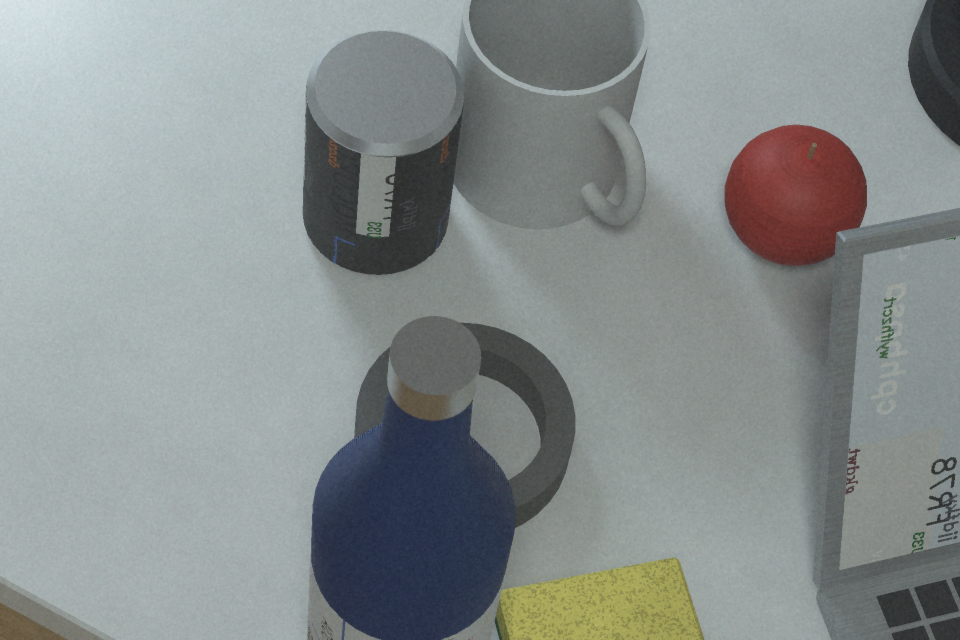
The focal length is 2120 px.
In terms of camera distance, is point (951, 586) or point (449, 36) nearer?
point (951, 586)

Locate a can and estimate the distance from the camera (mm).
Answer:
(380, 150), 973 mm

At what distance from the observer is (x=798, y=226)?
3.416 ft

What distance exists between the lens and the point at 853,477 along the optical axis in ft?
3.111

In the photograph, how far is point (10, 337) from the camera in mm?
1028

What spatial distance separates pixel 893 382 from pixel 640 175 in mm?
166

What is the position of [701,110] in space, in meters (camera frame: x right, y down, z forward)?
(0.119, -0.112, 1.137)

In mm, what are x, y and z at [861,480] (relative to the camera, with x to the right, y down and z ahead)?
(171, 72, 951)

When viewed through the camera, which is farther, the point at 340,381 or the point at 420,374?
the point at 340,381

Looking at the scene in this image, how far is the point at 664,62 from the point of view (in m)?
1.152

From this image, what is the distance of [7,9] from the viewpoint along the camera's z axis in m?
1.132

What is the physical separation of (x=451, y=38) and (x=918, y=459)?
0.359 meters

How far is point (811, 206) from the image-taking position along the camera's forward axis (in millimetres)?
1038

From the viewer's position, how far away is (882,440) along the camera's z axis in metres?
0.941

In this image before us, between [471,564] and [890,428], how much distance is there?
253 millimetres

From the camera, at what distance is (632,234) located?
3.580 ft

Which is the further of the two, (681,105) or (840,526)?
(681,105)

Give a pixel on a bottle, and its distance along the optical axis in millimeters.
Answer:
(413,507), 745 millimeters

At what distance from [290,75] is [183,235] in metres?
0.116
